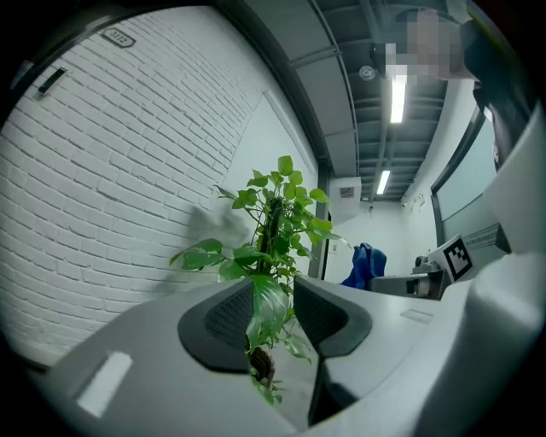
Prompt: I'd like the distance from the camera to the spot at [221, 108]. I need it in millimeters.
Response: 744

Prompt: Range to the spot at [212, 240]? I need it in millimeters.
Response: 560

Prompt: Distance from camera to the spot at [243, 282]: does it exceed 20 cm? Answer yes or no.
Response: no

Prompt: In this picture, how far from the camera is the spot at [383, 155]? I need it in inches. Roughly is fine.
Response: 88

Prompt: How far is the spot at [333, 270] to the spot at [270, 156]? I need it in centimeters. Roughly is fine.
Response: 406

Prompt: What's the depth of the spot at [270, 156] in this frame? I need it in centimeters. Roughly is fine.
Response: 127

